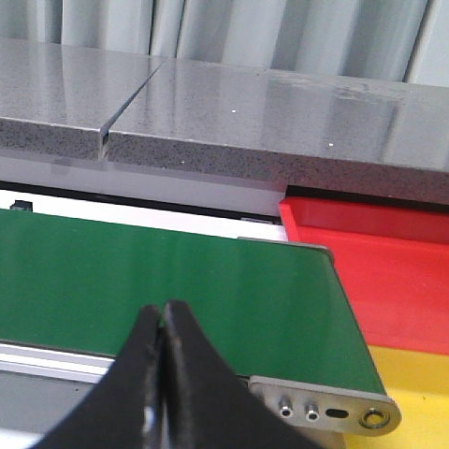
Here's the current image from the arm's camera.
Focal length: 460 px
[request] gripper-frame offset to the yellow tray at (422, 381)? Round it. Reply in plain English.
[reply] Your fingertips get to the yellow tray at (422, 381) if you move the hand 19 centimeters to the right, 16 centimeters down and 18 centimeters forward.
